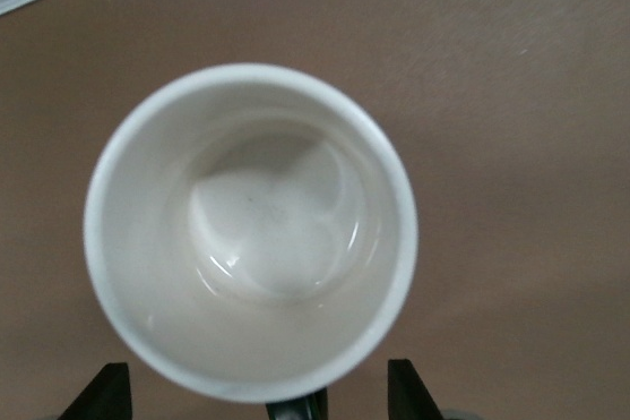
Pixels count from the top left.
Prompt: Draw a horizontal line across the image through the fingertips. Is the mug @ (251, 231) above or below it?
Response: above

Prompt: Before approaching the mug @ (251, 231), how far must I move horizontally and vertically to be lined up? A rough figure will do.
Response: left by 1 centimeter; up by 4 centimeters

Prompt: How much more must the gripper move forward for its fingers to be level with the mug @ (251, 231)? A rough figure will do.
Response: 4 centimeters

